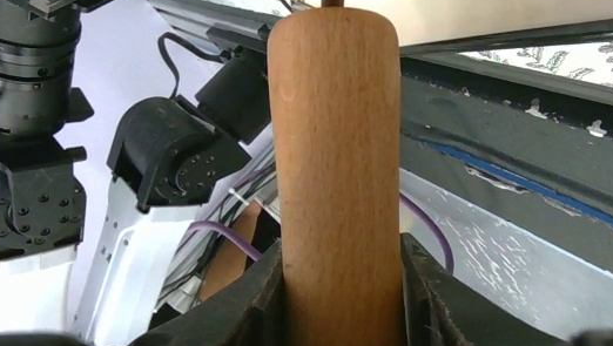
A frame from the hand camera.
- From this vantage point, how far off is point (2,277)? I need it in centimetres.
- 35.4 centimeters, roughly.
- Guess how far point (129,155) is from the lens. I need it in centimetres.
- Depth: 41.7 centimeters.
- how much farther is point (310,104) compared to point (270,331)
I need it in centimetres.
- It's 2.5 centimeters farther away.
